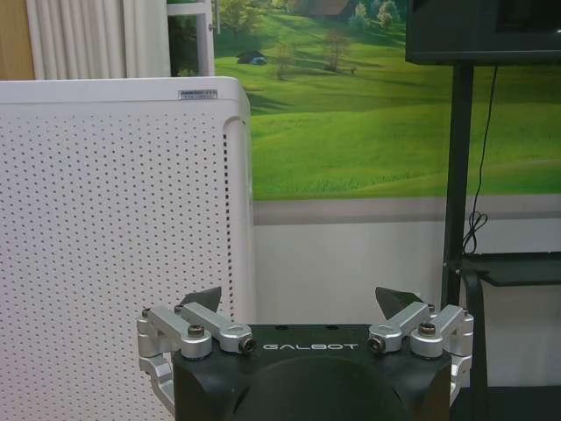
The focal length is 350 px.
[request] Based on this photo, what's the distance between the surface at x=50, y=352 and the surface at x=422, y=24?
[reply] 109.7 centimeters
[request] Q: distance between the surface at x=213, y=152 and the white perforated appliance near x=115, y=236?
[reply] 24.7 centimeters
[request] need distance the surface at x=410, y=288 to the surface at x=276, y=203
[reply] 55.1 centimeters
